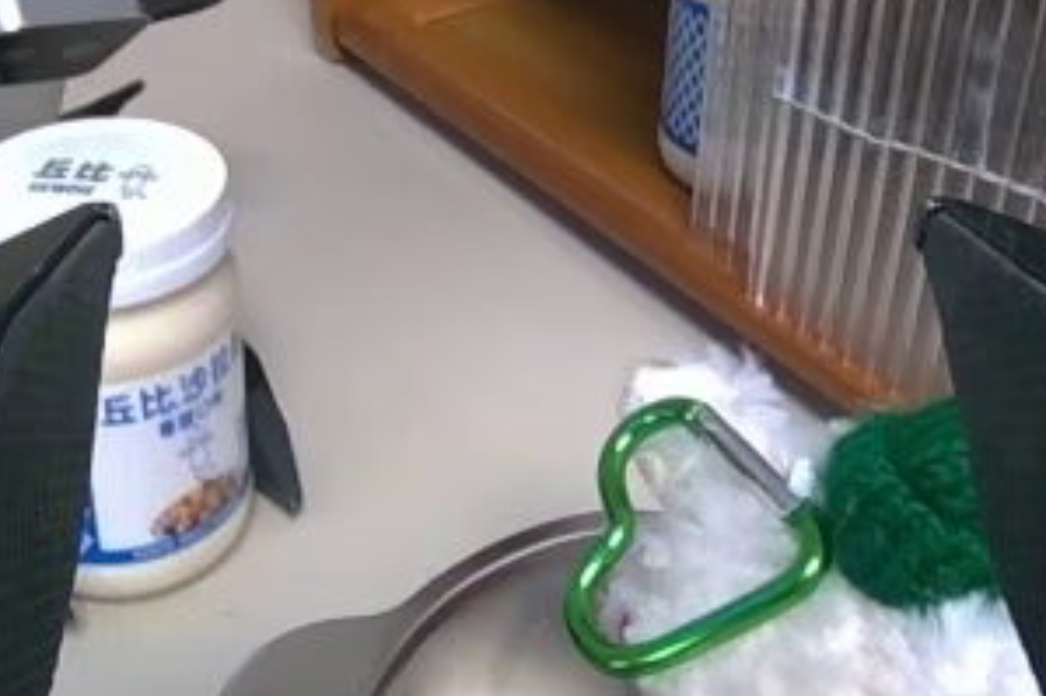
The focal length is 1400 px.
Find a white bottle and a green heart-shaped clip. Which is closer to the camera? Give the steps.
White bottle: pixel (166, 519), depth ≈ 29.6 cm
Green heart-shaped clip: pixel (725, 624), depth ≈ 20.1 cm
Comparison: 20.1 < 29.6
Answer: green heart-shaped clip
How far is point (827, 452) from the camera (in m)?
0.209
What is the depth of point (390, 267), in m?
0.413
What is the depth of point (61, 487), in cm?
9.2
